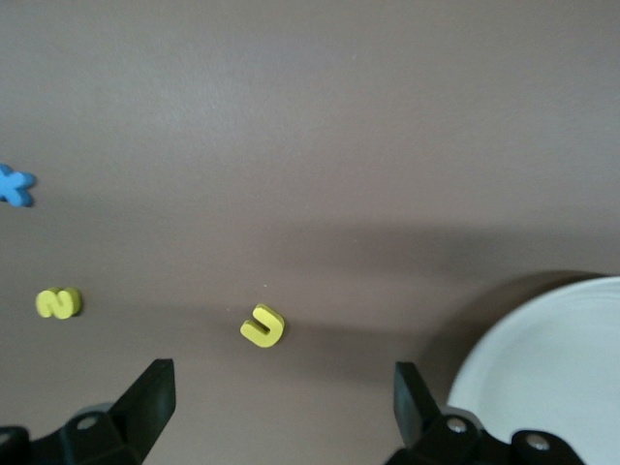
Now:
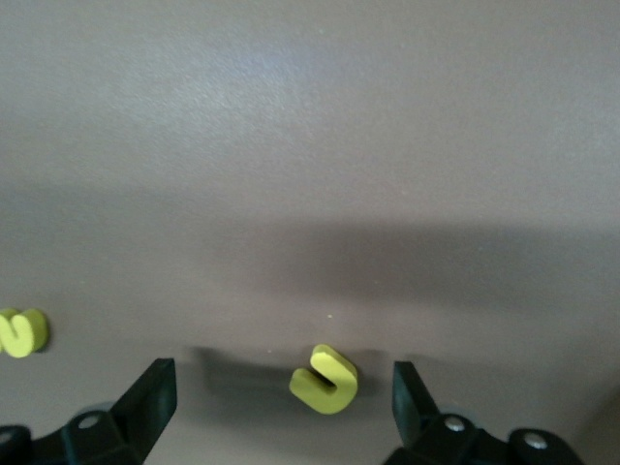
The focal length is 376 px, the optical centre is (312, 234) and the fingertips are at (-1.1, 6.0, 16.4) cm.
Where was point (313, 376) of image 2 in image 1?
[255, 324]
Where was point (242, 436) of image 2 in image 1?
[210, 365]
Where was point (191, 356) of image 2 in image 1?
[177, 315]
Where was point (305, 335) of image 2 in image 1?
[249, 298]
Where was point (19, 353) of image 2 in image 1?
[63, 316]
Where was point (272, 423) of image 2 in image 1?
[230, 355]
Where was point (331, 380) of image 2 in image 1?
[267, 325]
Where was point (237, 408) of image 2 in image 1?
[207, 346]
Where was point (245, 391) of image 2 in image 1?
[212, 335]
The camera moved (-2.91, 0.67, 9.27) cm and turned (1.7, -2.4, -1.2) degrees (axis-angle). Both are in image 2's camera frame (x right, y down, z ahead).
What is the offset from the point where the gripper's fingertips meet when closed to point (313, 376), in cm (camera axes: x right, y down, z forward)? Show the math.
Match in image 1: (255, 324)
Lens distortion: small
Corrected for the turn = (255, 324) rotated by (-1.7, 2.4, 1.2) degrees = (269, 334)
Shift in x = 269 - 313 = -44 px
Pixels from centre = 269 - 312 = -43 px
Depth = (focal length · move right - pixels from centre · move ahead) / shift = (376 · (-2.91) - (-43) · 9.27) / (-44) = (-1094.16 - (-398.61)) / (-44) = -695.55 / (-44) = 15.8 cm
Right of the camera = (x - centre x) · depth / focal length = (313 - 312) · 15.8 / 376 = 0.0 cm
Down from the camera = (y - centre y) · depth / focal length = (376 - 234) · 15.8 / 376 = 6.0 cm
Offset = (right, down, depth) - fingertips = (0.0, 6.0, 15.8) - (-1.1, 6.0, 16.4) = (1.1, 0.0, -0.6) cm
Would closing now pinch that exact spot? yes
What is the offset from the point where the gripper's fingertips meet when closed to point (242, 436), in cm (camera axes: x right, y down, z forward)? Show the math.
Match in image 1: (210, 365)
Lens distortion: small
Corrected for the turn = (210, 365) rotated by (-1.7, 2.4, 1.2) degrees = (223, 374)
Shift in y = 374 - 436 = -62 px
Pixels from centre = 374 - 234 = 140 px
Depth = (focal length · move down - pixels from centre · move ahead) / shift = (376 · 0.67 - 140 · 9.27) / (-62) = (251.92 - 1297.8) / (-62) = -1045.88 / (-62) = 16.9 cm
Right of the camera = (x - centre x) · depth / focal length = (242 - 312) · 16.9 / 376 = -3.1 cm
Down from the camera = (y - centre y) · depth / focal length = (436 - 234) · 16.9 / 376 = 9.1 cm
Offset = (right, down, depth) - fingertips = (-3.1, 9.1, 16.9) - (-1.1, 6.0, 16.4) = (-2.0, 3.1, 0.5) cm
Would closing now pinch that exact spot? no
